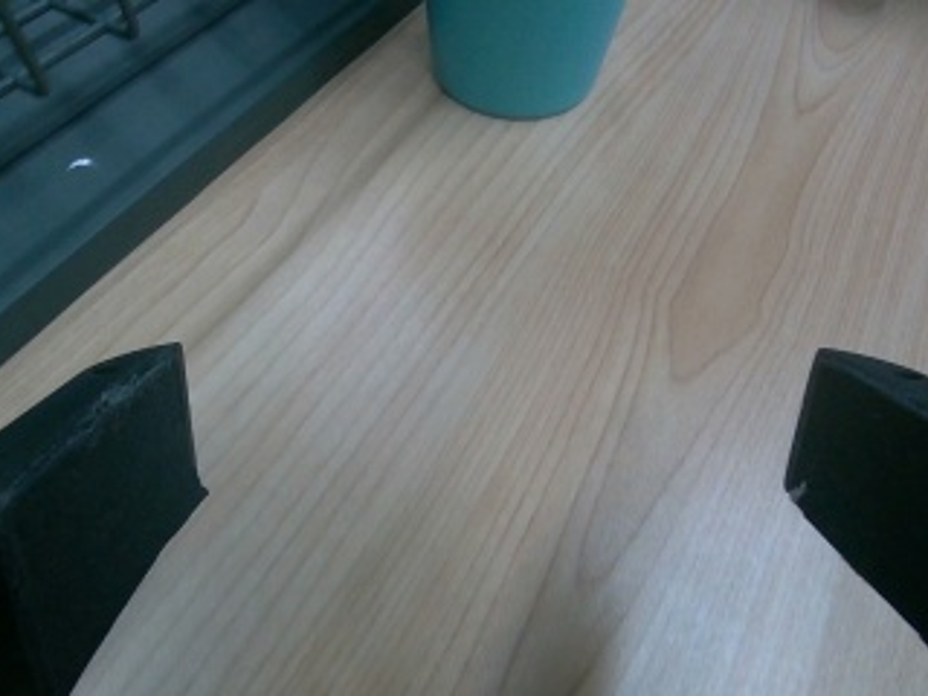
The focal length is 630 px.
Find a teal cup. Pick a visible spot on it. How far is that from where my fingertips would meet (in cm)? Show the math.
Where the fingertips would meet: at (485, 390), depth ≈ 11.4 cm
Teal cup: at (520, 50), depth ≈ 18.9 cm
Forward = object depth − fingertip depth = 18.9 − 11.4 = 7.5 cm
Right of the fingertips ≈ 1.7 cm
Down from the fingertips ≈ -9.7 cm
Straight-line distance = √(forward² + right² + down²) = √(7.5² + 1.7² + (-9.7)²) = 12.4 cm
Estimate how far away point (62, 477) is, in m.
0.062
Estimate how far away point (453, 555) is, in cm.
13.6
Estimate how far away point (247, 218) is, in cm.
18.5
